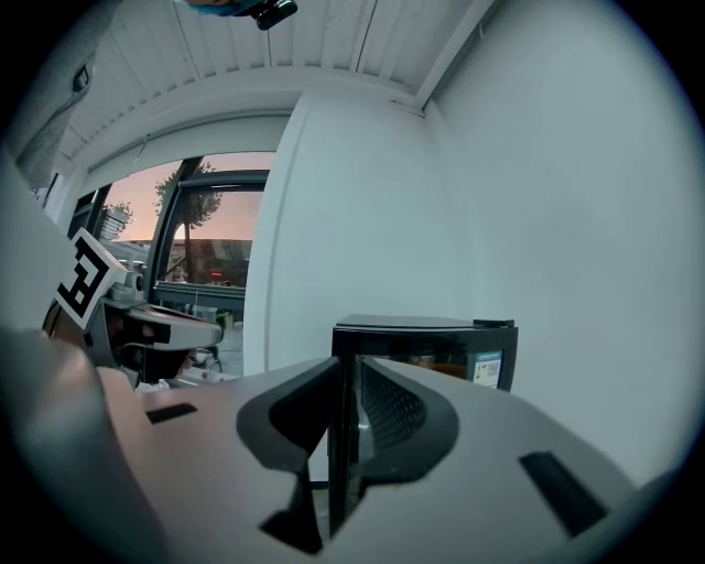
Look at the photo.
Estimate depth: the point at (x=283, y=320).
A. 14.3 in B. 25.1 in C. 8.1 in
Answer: B
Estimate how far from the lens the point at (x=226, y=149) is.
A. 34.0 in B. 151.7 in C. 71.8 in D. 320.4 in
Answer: A
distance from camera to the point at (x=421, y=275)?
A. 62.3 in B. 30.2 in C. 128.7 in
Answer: B
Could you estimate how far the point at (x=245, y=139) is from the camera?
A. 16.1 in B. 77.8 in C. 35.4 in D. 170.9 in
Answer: C
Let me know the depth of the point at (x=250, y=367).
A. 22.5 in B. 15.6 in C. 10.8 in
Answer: A
